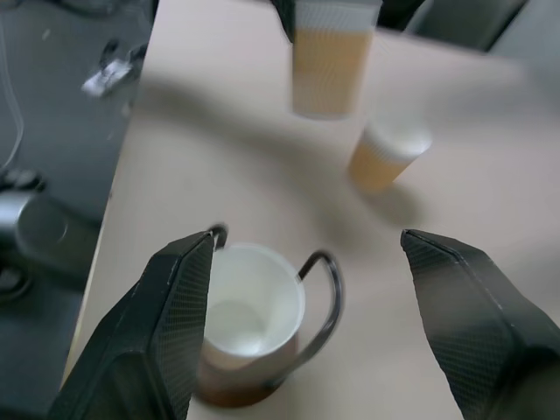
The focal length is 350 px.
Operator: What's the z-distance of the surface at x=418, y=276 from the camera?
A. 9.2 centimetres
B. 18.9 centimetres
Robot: A.
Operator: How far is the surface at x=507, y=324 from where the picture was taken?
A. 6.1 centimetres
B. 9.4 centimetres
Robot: A.
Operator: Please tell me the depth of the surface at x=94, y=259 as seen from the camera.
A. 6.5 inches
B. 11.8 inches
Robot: B.
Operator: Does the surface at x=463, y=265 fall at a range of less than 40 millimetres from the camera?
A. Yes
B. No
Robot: B.
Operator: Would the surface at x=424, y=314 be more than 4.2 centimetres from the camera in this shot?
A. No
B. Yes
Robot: B.
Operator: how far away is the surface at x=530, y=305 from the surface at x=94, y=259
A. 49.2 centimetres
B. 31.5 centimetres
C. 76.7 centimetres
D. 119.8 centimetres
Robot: B.
